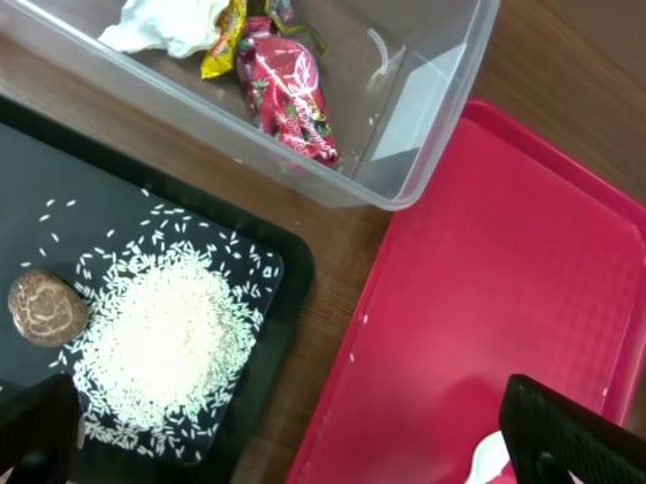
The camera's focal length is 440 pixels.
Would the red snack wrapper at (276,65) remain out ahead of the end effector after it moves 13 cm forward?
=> Yes.
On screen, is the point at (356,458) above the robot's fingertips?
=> No.
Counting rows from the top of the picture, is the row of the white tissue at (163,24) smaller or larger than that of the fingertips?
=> Smaller.
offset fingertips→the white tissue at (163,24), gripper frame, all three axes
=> 8.6 cm to the left / 7.6 cm up / 24.8 cm forward.
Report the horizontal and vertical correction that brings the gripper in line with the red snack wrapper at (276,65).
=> 1.2 cm to the left / 5.1 cm up.
